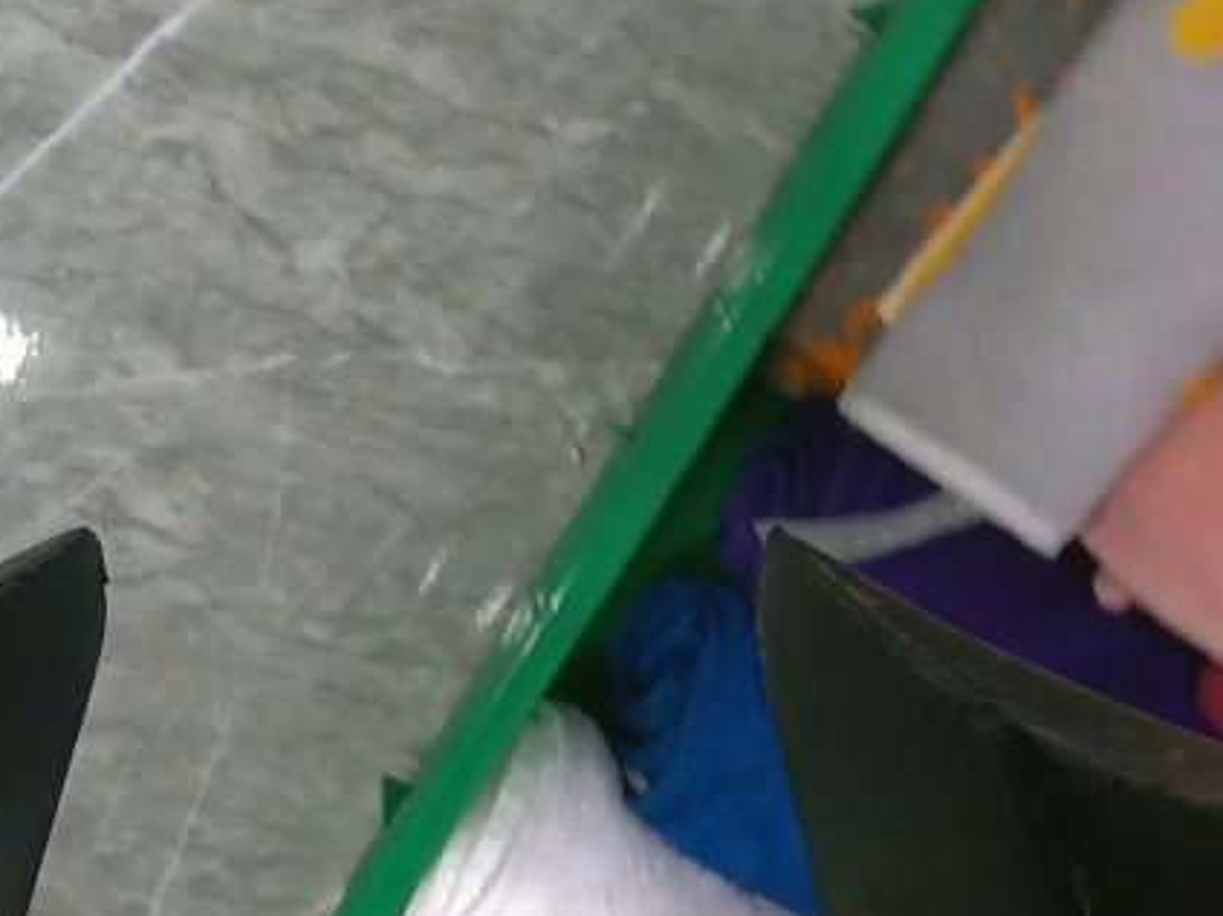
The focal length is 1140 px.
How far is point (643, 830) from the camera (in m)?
0.285
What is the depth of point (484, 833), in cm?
28.0
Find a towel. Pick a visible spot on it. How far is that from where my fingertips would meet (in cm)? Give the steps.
Where the fingertips would meet: pixel (425, 560), depth ~ 14.9 cm
Towel: pixel (689, 712), depth ~ 28.3 cm
Forward = object depth - fingertip depth = 28.3 - 14.9 = 13.4 cm
Right of the fingertips ~ 6.1 cm
Down from the fingertips ~ 5.5 cm
Distance = sqrt(forward**2 + right**2 + down**2) = sqrt(13.4**2 + 6.1**2 + 5.5**2) = 15.7 cm
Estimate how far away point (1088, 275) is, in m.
0.224
